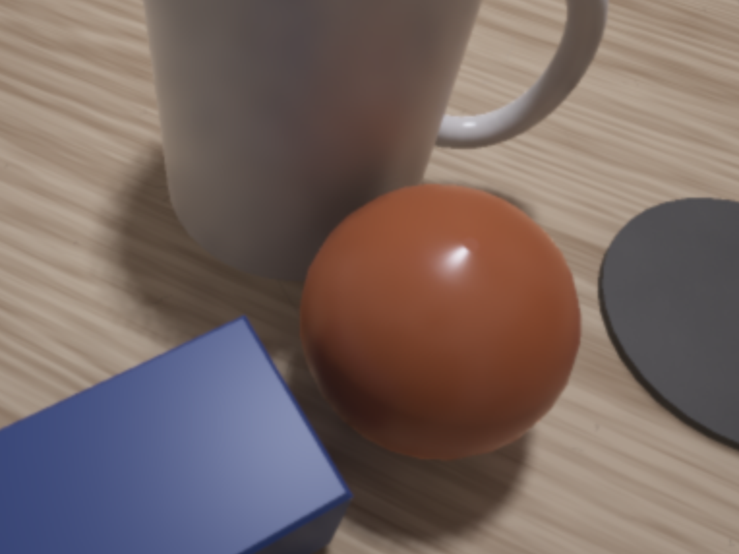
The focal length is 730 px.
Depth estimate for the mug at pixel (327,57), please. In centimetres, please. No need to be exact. 15
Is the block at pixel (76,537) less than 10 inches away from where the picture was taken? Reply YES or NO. YES
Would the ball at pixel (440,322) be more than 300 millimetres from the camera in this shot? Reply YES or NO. NO
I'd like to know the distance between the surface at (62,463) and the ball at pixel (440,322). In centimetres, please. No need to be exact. 8
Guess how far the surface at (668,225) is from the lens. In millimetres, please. 249
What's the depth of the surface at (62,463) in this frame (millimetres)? 138
